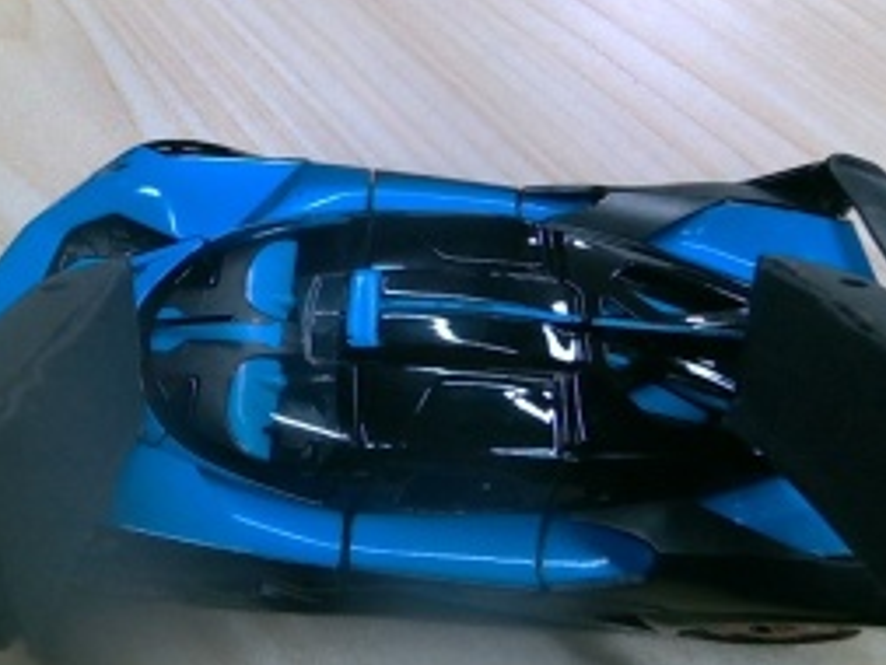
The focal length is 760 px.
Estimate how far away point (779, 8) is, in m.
0.191
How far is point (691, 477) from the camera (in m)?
0.096
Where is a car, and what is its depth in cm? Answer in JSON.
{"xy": [439, 351], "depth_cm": 9.7}
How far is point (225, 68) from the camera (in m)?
0.169
